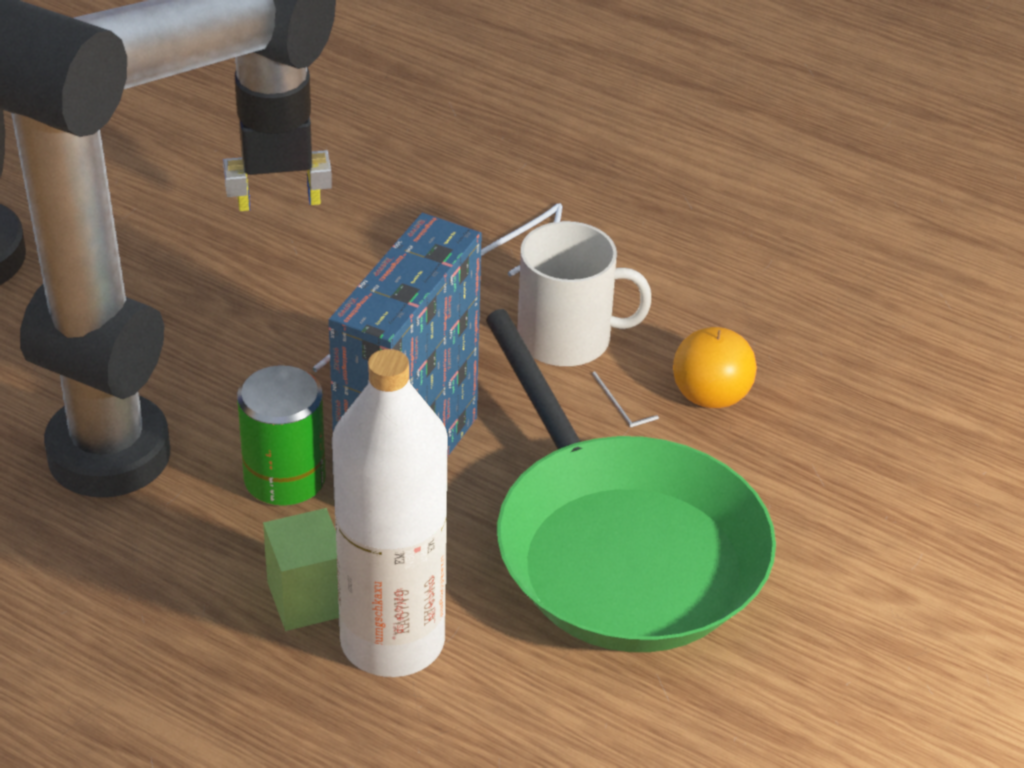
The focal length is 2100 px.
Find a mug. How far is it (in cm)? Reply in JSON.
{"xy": [571, 306], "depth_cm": 197.6}
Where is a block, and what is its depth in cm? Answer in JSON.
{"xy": [303, 568], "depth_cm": 172.7}
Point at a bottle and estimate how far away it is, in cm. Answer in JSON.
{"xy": [390, 523], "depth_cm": 161.4}
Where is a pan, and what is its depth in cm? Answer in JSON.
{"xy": [628, 530], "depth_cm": 186.3}
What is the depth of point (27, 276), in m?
2.102
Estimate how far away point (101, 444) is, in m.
1.862
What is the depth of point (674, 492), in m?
1.894
